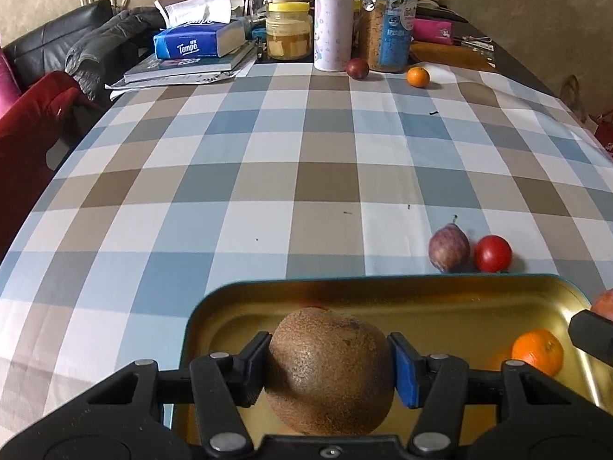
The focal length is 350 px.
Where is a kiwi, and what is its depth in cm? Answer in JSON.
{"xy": [329, 374], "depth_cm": 11.5}
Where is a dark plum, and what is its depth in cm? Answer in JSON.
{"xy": [358, 68], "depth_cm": 49.9}
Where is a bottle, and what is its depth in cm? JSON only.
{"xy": [332, 17], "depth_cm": 46.2}
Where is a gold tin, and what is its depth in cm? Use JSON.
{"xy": [422, 300], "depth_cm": 25.4}
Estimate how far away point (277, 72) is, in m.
0.535
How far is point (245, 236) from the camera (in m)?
0.302
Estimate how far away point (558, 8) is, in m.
1.160
